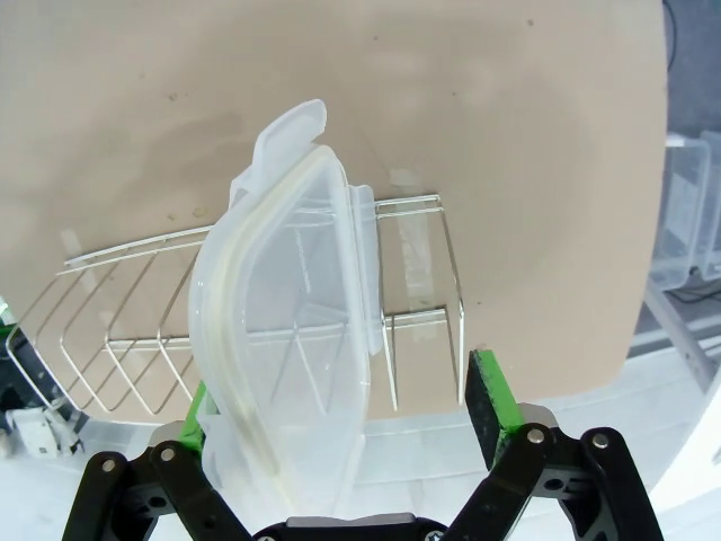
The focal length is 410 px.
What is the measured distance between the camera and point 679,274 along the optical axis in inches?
48.02

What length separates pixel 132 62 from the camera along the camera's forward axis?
20.3cm

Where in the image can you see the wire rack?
(134, 339)

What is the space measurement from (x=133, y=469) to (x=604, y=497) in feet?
0.386

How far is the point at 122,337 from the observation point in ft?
1.059

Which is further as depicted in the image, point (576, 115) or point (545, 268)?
point (545, 268)

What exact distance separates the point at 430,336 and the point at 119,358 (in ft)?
0.947

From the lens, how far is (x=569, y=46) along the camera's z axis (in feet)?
0.592

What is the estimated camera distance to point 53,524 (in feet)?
4.194

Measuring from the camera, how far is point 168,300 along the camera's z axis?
29.5 cm

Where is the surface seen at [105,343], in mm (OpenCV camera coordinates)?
(-240, 61, 322)

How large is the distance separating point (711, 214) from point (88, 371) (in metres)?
1.721

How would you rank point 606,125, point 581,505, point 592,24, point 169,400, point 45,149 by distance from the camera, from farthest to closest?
point 169,400 > point 45,149 > point 606,125 > point 592,24 > point 581,505

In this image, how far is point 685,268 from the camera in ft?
3.951

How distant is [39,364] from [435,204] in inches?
100.28

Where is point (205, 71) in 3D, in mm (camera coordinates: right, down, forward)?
(-93, -120, 206)

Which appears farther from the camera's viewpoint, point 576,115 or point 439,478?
point 439,478

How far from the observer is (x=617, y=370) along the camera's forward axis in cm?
29.9
